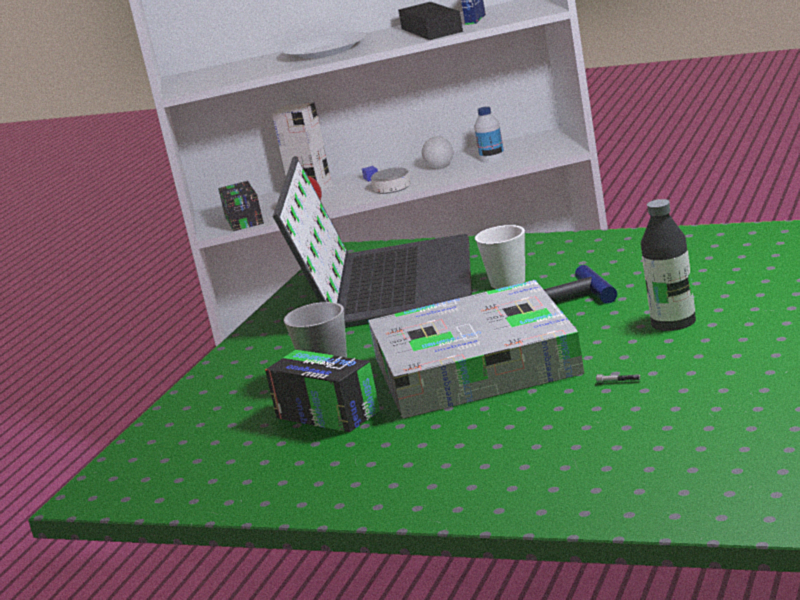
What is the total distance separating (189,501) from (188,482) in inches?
2.09

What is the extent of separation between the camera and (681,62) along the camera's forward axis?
6.508m

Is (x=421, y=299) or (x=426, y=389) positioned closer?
(x=426, y=389)

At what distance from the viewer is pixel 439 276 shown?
238.0cm

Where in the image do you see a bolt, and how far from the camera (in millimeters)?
[603,379], 1925 millimeters

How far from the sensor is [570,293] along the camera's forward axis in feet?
7.232

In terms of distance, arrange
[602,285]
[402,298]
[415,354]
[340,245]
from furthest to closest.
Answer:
[340,245] > [402,298] > [602,285] > [415,354]

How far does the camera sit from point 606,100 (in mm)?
6148

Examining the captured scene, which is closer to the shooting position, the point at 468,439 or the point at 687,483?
the point at 687,483

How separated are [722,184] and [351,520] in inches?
134.70

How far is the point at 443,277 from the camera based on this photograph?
93.40 inches

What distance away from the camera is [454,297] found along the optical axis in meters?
2.282

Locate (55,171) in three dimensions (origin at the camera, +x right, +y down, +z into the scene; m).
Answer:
(-1.578, -0.589, 6.790)

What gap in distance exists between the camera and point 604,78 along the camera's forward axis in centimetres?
649.8

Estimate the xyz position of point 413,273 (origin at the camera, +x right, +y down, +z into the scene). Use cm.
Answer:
(2.2, -4.3, 241.5)

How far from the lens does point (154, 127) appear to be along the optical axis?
725.6 cm

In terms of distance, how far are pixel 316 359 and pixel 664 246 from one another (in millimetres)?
493

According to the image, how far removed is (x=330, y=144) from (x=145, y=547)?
1005 mm
